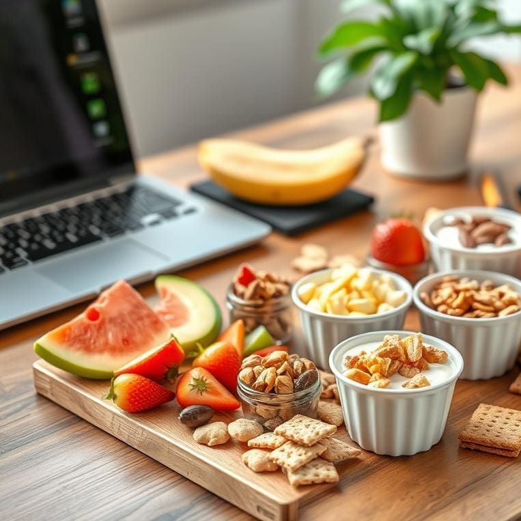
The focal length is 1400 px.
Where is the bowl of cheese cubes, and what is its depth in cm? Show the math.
Pixel: (349, 305)
Opposite edges: (301, 320), (410, 286)
Size in the image = sqrt((410 - 301)^2 + (320 - 286)^2) = 114 px
Real size ≈ 9.1 cm
Depth = focal length * real size / size in the image = 1400 * 9.1 / 114 = 111.8 cm
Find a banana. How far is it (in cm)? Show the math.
Pixel: (281, 170)
Opposite edges: (201, 164), (358, 171)
Size in the image = sqrt((358 - 201)^2 + (171 - 164)^2) = 157 px
Real size ≈ 15.8 cm
Depth = focal length * real size / size in the image = 1400 * 15.8 / 157 = 140.9 cm
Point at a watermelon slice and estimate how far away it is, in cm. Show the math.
Pixel: (105, 335)
Opposite edges: (44, 358), (156, 313)
Size in the image = sqrt((156 - 44)^2 + (358 - 313)^2) = 121 px
Real size ≈ 9.6 cm
Depth = focal length * real size / size in the image = 1400 * 9.6 / 121 = 111.1 cm
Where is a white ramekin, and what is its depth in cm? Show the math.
Pixel: (394, 405)
Opposite edges: (336, 382), (444, 423)
Size in the image = sqrt((444 - 336)^2 + (423 - 382)^2) = 116 px
Real size ≈ 8.4 cm
Depth = focal length * real size / size in the image = 1400 * 8.4 / 116 = 101.4 cm
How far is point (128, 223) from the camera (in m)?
1.345
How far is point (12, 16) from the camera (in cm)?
134.4
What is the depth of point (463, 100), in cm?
147.4
